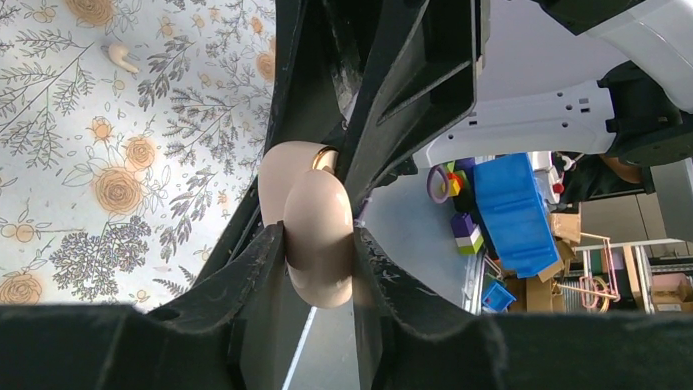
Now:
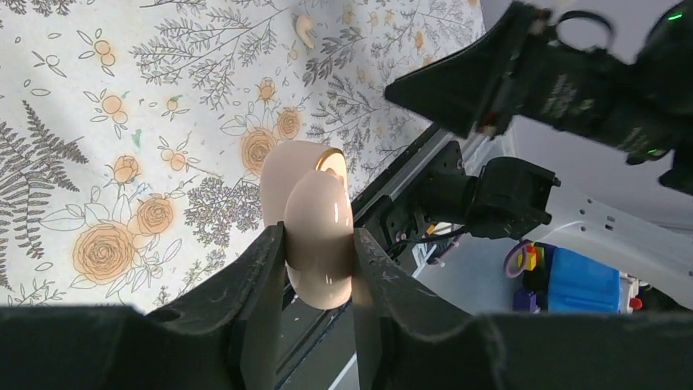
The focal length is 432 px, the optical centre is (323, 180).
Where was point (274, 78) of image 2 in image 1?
[106, 115]
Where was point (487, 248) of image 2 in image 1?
[406, 190]
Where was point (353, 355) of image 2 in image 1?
[300, 340]
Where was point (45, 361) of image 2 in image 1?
on the gripper
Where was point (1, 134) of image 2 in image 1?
out of view
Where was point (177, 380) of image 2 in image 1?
on the gripper
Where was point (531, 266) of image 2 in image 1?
[456, 191]
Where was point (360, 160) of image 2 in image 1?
[236, 159]
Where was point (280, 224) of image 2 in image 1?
on the gripper
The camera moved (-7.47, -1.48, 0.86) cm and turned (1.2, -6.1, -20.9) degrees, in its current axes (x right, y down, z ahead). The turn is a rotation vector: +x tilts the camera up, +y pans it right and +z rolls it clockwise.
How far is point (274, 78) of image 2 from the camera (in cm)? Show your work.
Match in image 1: (106, 115)
Lens distortion: small
With the camera's turn undone = (106, 115) rotated by (-1.2, 6.1, 20.9) degrees = (194, 65)
Shift in x = 194 − 274 = -80 px
Pixels from centre = 194 − 323 = -129 px
Depth = (focal length × move right − pixels from centre × move ahead) ÷ shift = (432 × (-7.47) − (-129) × 0.86) ÷ (-80) = (-3227.04 − (-110.94)) ÷ (-80) = -3116.1 ÷ (-80) = 39.0 cm
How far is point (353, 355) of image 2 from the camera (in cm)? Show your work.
Match in image 1: (300, 340)
Lens distortion: small
With the camera's turn undone = (300, 340) rotated by (-1.2, 6.1, 20.9) degrees = (288, 338)
Shift in x = 288 − 353 = -65 px
Pixels from centre = 288 − 323 = -35 px
Depth = (focal length × move right − pixels from centre × move ahead) ÷ shift = (432 × (-7.47) − (-35) × 0.86) ÷ (-65) = (-3227.04 − (-30.1)) ÷ (-65) = -3196.94 ÷ (-65) = 49.2 cm
